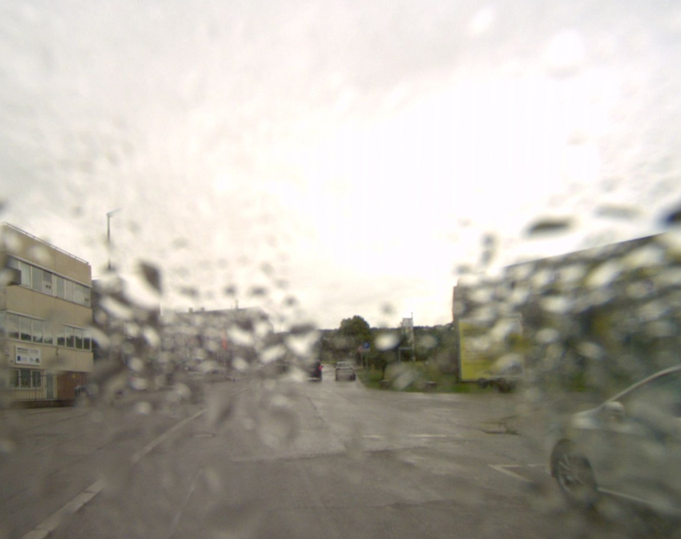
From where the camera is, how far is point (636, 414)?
558cm

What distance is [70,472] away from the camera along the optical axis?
6.92 meters

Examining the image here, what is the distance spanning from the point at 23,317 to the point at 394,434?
26.8m

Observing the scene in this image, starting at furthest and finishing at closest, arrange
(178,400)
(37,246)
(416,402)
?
(37,246) → (416,402) → (178,400)

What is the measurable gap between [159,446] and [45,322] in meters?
25.1

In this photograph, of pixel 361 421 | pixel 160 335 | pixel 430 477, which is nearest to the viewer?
pixel 430 477

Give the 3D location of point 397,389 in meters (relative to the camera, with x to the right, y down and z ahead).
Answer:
(3.49, 8.01, 35.14)

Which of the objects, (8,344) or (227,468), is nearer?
(227,468)

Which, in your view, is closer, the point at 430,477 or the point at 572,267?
the point at 430,477

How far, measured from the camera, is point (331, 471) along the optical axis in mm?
8329

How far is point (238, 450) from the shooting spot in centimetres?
1044

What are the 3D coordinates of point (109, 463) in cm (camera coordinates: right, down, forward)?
(-381, 316, 766)

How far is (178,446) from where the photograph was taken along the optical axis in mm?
9747

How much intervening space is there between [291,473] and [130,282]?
129ft

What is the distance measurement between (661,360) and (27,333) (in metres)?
32.3

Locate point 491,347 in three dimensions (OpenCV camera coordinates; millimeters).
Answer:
(8087, 4546, 31340)

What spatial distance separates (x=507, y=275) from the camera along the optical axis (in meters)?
43.6

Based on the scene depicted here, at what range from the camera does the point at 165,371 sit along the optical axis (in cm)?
4188

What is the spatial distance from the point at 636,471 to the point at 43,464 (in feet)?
26.3

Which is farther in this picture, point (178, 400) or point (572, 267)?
point (572, 267)

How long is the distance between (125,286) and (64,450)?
3571cm

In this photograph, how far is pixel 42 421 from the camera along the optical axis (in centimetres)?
1368

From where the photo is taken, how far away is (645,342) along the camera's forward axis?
13543 millimetres
